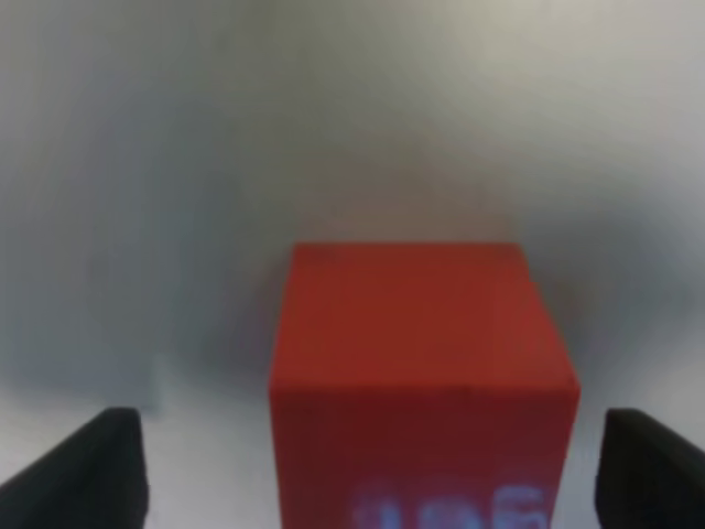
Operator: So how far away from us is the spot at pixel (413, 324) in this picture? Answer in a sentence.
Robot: The estimated depth of the spot at pixel (413, 324) from the camera is 0.109 meters.
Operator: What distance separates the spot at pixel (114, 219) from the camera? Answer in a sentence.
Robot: The spot at pixel (114, 219) sits 0.130 meters from the camera.
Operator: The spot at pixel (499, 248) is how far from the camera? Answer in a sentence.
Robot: The spot at pixel (499, 248) has a depth from the camera of 0.131 meters.
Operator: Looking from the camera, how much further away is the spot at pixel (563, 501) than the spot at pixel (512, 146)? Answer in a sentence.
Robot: Depth-wise, the spot at pixel (563, 501) exceeds the spot at pixel (512, 146) by 0.046 meters.
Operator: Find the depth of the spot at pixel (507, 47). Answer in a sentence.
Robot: In this image, the depth of the spot at pixel (507, 47) is roughly 0.112 meters.
